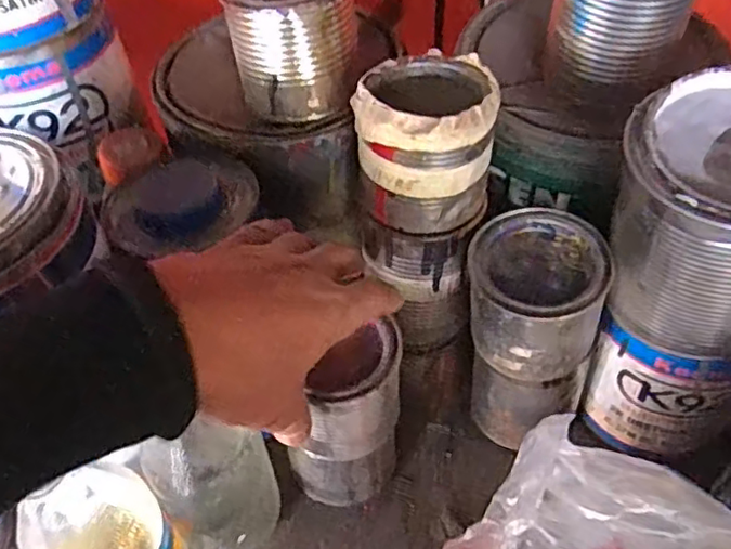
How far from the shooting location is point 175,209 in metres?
0.36

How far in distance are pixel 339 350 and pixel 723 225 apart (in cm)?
19.9

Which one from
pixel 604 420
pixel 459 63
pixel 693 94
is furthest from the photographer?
pixel 604 420

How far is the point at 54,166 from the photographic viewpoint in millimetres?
301

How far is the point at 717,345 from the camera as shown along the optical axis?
0.36 meters

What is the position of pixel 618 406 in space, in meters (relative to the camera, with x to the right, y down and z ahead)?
(0.163, 0.085, 0.439)

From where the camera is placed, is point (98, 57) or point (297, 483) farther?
point (297, 483)

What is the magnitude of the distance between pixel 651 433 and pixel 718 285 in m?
0.15

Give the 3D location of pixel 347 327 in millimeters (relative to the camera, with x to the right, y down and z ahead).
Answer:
(-9, 24, 314)

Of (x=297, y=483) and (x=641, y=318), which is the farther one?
(x=297, y=483)

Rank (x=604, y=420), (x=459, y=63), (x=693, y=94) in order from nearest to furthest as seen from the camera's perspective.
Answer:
(x=693, y=94) < (x=459, y=63) < (x=604, y=420)

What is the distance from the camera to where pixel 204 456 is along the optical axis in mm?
350

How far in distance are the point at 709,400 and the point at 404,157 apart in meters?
0.23

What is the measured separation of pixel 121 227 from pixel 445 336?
21.6 centimetres

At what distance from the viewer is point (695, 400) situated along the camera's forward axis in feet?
1.32

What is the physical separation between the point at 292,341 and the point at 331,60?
0.18 meters

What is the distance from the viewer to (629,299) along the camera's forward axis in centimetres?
36.2

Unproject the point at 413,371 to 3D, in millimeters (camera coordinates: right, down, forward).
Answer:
(33, 67, 466)

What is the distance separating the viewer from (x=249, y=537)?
1.372 feet

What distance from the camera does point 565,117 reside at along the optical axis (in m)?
0.39

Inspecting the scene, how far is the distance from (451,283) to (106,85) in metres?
0.24

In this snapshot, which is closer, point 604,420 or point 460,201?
point 460,201

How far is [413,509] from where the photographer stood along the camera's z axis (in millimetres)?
457
